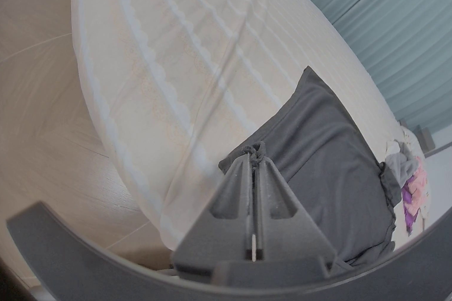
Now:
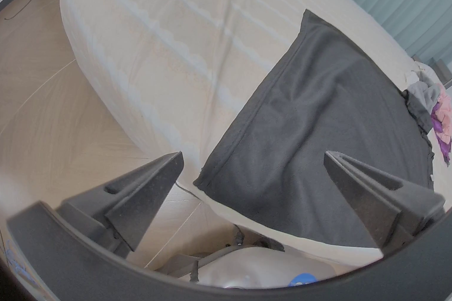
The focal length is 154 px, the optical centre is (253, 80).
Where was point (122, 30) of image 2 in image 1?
[117, 51]
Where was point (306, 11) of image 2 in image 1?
[307, 67]
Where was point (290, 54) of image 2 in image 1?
[277, 120]
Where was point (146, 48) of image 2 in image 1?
[135, 82]
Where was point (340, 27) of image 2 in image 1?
[336, 89]
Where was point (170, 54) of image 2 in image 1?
[157, 97]
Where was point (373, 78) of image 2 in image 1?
[353, 149]
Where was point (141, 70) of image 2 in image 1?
[124, 105]
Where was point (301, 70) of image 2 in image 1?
[283, 139]
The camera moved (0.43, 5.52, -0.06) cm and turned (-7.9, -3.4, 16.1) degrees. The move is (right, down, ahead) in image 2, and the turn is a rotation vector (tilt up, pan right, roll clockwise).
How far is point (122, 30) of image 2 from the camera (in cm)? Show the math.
Match in image 1: (117, 51)
Lens distortion: too large to triangulate
Estimated depth ~ 15.8 cm
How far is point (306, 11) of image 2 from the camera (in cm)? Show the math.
Match in image 1: (307, 67)
Lens distortion: too large to triangulate
Estimated depth ~ 36.3 cm
